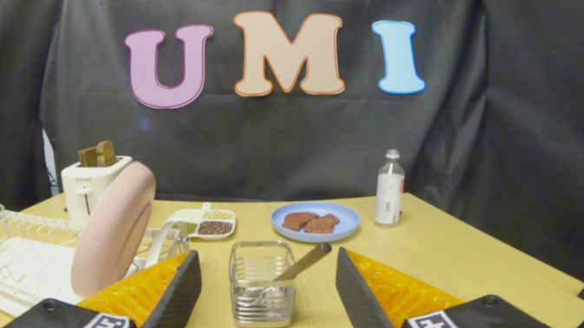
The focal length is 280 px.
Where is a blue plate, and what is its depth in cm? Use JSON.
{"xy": [323, 209], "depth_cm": 72.3}
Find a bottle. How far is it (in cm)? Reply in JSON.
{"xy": [392, 178], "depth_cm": 61.9}
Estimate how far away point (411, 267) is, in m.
0.419
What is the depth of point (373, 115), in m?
0.939
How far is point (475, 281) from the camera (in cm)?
32.6
